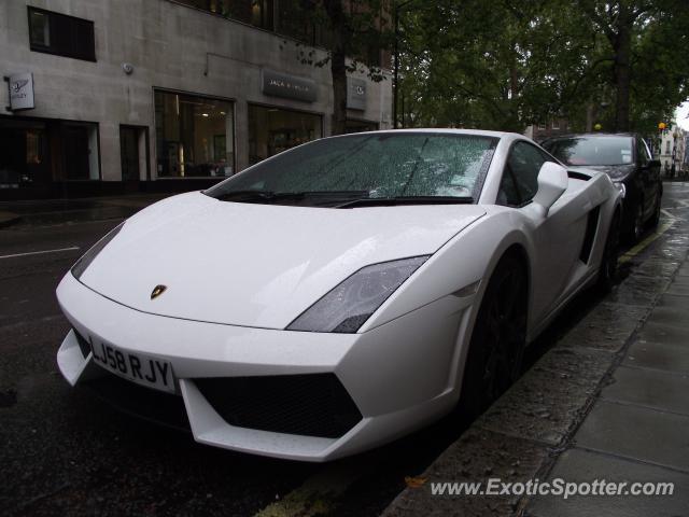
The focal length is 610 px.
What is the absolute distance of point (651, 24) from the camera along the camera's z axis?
83.5 ft

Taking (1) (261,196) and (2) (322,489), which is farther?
(1) (261,196)

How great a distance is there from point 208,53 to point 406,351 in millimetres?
20587

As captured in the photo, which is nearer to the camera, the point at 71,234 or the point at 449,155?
the point at 449,155

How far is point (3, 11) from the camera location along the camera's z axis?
1502cm

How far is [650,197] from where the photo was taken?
818cm

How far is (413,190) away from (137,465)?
159cm

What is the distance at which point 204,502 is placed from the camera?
1897 millimetres

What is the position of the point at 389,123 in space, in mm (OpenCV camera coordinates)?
(2330, -7046, 31562)

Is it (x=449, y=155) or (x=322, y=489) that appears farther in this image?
(x=449, y=155)

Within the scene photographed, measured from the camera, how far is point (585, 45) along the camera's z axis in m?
23.6

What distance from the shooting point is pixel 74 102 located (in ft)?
55.2

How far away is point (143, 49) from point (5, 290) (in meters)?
15.3

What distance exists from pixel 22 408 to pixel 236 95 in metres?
20.4

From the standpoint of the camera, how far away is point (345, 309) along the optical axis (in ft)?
6.11

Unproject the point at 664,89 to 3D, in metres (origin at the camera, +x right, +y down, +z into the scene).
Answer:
(13.56, -7.13, 25.62)

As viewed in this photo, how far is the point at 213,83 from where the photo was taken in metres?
20.9

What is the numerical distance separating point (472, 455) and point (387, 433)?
34cm

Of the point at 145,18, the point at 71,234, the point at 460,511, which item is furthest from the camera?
the point at 145,18

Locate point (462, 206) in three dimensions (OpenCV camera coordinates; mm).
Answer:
(489, -217, 2510)

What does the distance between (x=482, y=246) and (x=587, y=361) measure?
1.14m

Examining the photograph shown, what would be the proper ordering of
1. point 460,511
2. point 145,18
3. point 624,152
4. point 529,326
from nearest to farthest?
point 460,511, point 529,326, point 624,152, point 145,18

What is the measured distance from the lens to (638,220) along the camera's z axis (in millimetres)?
7500
